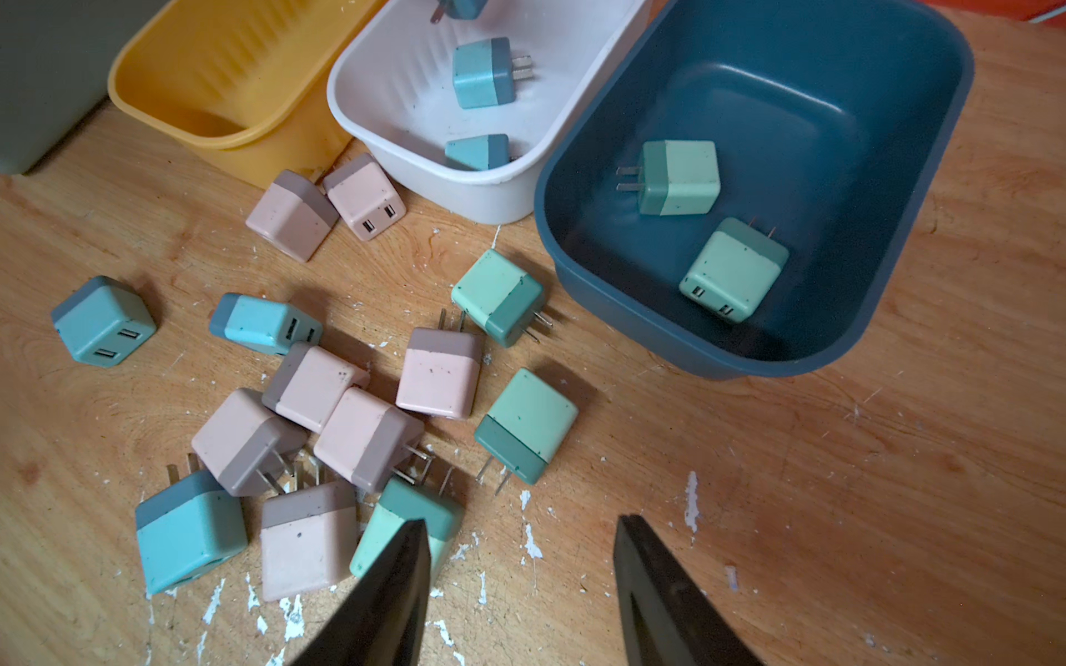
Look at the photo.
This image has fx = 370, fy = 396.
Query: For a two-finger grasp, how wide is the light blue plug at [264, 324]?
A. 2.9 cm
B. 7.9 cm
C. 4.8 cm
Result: A
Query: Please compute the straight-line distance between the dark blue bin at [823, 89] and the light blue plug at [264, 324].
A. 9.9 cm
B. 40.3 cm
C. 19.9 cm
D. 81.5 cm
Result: B
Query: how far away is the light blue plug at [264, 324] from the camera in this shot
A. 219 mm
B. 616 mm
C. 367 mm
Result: A
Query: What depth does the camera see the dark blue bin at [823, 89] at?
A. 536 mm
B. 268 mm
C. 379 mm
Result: B
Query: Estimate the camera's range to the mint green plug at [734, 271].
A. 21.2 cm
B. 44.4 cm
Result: A
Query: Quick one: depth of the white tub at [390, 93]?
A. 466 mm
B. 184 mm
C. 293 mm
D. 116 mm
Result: C
